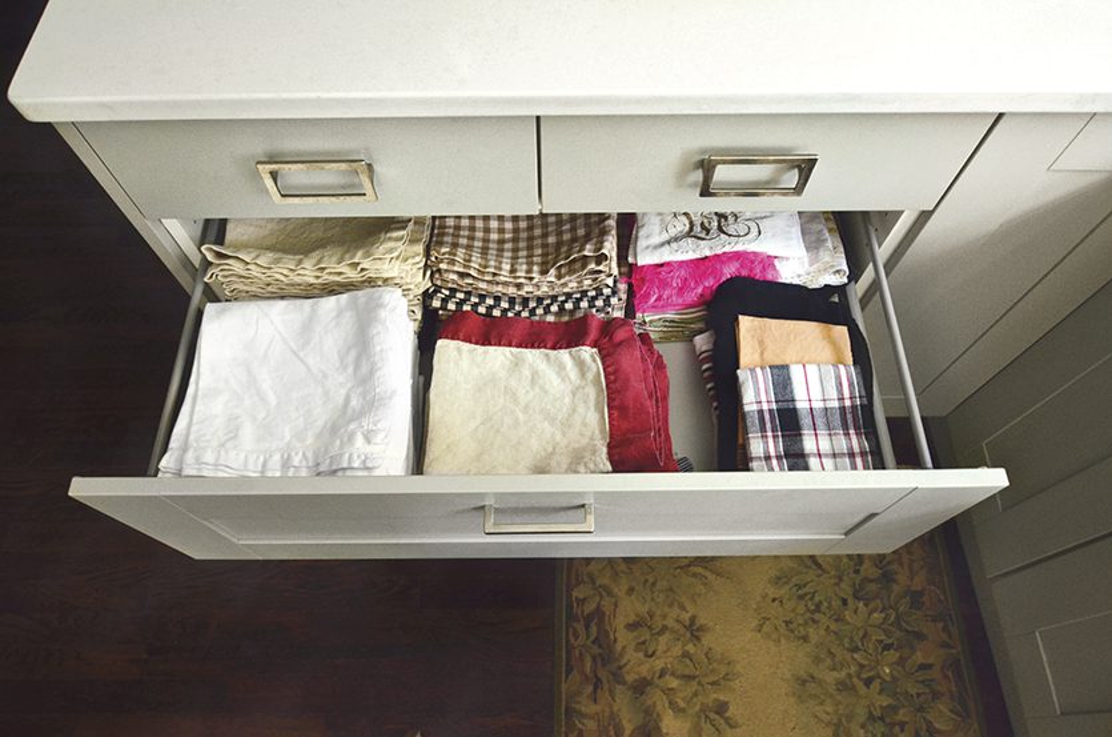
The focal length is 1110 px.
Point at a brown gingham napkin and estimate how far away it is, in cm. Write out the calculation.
Position in the image: (525, 253)
Endpoints: (429, 255), (615, 252)
Size in pixels = sqrt((615 - 429)^2 + (255 - 252)^2) = 186 px
Physical size ≈ 18.5 cm
Distance = focal length * physical size / size in pixels = 1110 * 18.5 / 186 = 110.4 cm
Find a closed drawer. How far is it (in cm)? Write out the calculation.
Position in the image: (382, 145)
Endpoints: (99, 153), (534, 165)
Size in pixels = sqrt((534 - 99)^2 + (165 - 153)^2) = 435 px
Physical size ≈ 37.3 cm
Distance = focal length * physical size / size in pixels = 1110 * 37.3 / 435 = 95.2 cm
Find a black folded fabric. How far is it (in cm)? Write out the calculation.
Position in the image: (778, 309)
Endpoints: (718, 393), (836, 287)
Size in pixels = sqrt((836 - 718)^2 + (393 - 287)^2) = 159 px
Physical size ≈ 15.7 cm
Distance = focal length * physical size / size in pixels = 1110 * 15.7 / 159 = 109.6 cm
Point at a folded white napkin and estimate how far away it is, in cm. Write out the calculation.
Position in the image: (300, 389)
Endpoints: (175, 427), (412, 357)
Size in pixels = sqrt((412 - 175)^2 + (427 - 357)^2) = 247 px
Physical size ≈ 22.6 cm
Distance = focal length * physical size / size in pixels = 1110 * 22.6 / 247 = 101.6 cm
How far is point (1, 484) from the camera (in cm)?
138.1
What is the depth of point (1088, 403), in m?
1.116
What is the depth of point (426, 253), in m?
1.106
